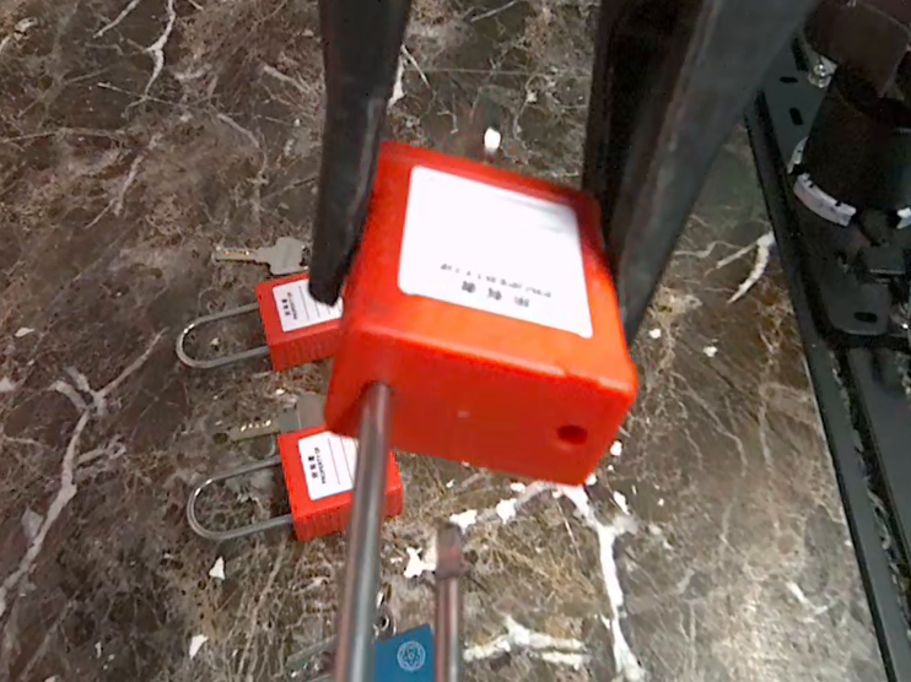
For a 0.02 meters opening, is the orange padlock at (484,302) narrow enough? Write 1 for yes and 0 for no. 0
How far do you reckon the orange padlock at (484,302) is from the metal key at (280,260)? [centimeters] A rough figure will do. 34
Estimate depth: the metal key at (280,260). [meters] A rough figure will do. 0.43
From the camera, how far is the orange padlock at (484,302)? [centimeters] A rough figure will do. 11
